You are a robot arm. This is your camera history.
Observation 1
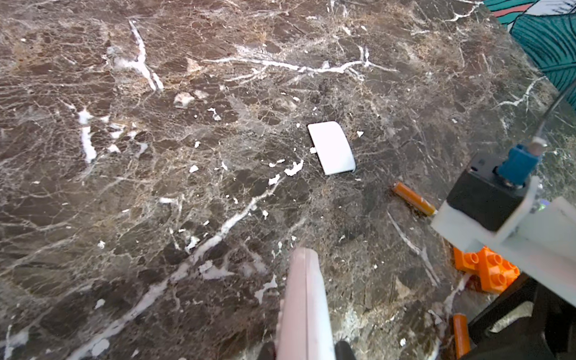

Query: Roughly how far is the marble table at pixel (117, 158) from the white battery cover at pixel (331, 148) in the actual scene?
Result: Around 6.5 in
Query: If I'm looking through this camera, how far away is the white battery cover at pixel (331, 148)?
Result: Around 10.6 in
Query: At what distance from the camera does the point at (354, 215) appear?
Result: Around 9.9 in
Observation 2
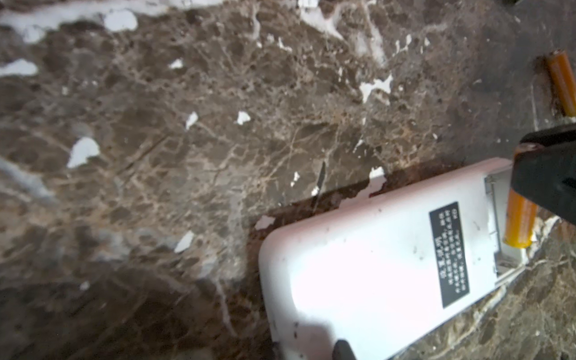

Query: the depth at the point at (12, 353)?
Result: Around 3.0 in
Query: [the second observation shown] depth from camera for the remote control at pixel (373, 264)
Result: Around 4.0 in
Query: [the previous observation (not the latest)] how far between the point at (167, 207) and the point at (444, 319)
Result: Around 8.9 in
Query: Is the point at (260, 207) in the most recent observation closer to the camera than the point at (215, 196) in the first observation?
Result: Yes
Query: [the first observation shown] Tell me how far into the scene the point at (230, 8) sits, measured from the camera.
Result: Around 12.3 in
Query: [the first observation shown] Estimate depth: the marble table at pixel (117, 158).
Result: Around 8.2 in
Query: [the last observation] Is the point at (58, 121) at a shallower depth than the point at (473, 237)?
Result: Yes
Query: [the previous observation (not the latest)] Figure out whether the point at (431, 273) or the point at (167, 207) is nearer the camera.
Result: The point at (167, 207)
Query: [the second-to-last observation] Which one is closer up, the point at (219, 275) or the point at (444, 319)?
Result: The point at (219, 275)
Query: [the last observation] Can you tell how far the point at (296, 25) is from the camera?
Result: Around 4.4 in
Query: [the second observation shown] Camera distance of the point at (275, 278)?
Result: Around 3.6 in
